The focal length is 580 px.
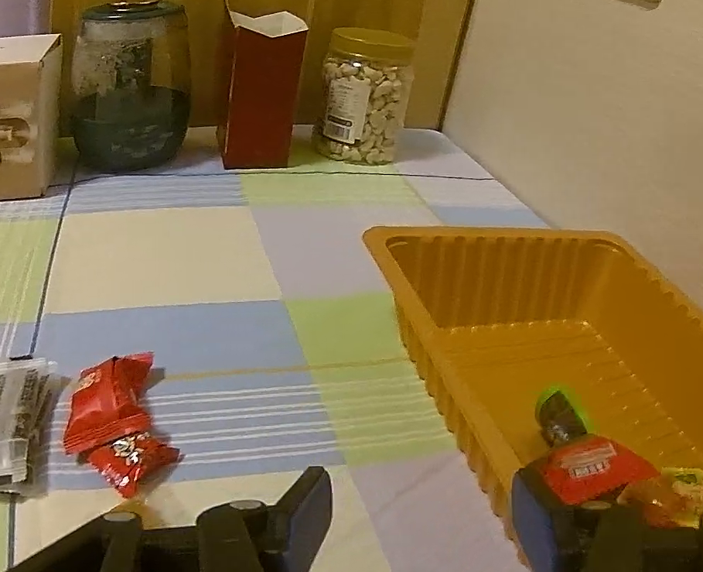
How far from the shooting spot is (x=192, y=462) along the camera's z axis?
0.276m

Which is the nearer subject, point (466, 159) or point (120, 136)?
point (120, 136)

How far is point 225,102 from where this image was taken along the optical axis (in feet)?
1.846

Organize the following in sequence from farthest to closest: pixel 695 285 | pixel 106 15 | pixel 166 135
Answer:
pixel 166 135, pixel 106 15, pixel 695 285

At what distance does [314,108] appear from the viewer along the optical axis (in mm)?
690

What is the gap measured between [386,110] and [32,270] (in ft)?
1.264

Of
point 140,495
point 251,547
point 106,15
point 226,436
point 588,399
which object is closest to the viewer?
point 251,547

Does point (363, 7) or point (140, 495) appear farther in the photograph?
point (363, 7)

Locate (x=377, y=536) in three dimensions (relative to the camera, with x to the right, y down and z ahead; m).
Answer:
(0.010, 0.116, 0.252)

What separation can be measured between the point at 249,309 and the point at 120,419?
13.9 centimetres

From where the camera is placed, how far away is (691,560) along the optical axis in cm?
7.6

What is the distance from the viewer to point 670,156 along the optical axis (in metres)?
0.420

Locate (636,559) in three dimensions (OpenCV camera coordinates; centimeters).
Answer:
(4.3, 4.1, 7.3)

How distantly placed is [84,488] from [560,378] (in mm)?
298

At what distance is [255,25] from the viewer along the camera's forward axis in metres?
0.530

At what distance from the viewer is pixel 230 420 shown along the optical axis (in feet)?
0.994

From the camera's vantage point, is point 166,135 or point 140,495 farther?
point 166,135

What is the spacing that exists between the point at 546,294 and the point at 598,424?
113mm

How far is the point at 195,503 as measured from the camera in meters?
0.255

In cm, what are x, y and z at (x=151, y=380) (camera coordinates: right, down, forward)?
(-11.7, 5.2, 32.1)

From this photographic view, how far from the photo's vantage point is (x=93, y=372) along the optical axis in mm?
286

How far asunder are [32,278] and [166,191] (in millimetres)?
169
